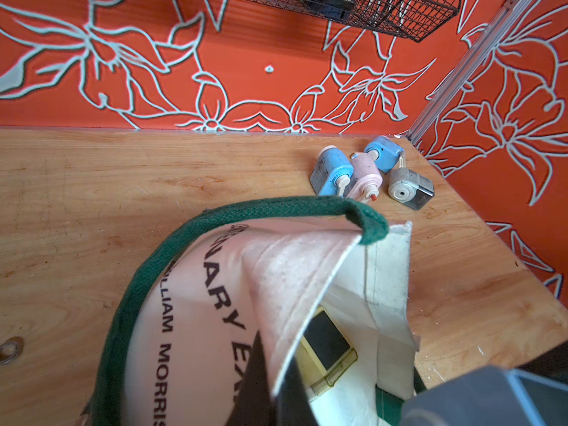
In this picture, how far from the camera is the spot at pixel [514, 241]? Reply in plain English.
=> Seen from the camera, the spot at pixel [514, 241] lies at a depth of 0.669 meters.
Which object lies further away from the lens, the spot at pixel [507, 132] or the spot at pixel [192, 139]? Reply in plain English.
=> Of the spot at pixel [507, 132] and the spot at pixel [192, 139], the one sitting further away is the spot at pixel [507, 132].
please estimate depth for the spot at pixel [433, 327]
Reply in plain English.
=> The depth of the spot at pixel [433, 327] is 0.409 meters.
Verify: the spot at pixel [67, 362] has smaller depth from the camera than the spot at pixel [544, 269].
=> Yes
Camera-to-spot at pixel [145, 37] range? Reply in plain English.
=> The estimated depth of the spot at pixel [145, 37] from the camera is 0.381 meters.
Compute the norm of the vector from the spot at pixel [544, 269] to the spot at pixel [507, 132]. Reply in plain English.
=> Straight-line distance, the spot at pixel [544, 269] to the spot at pixel [507, 132]: 0.325 meters.
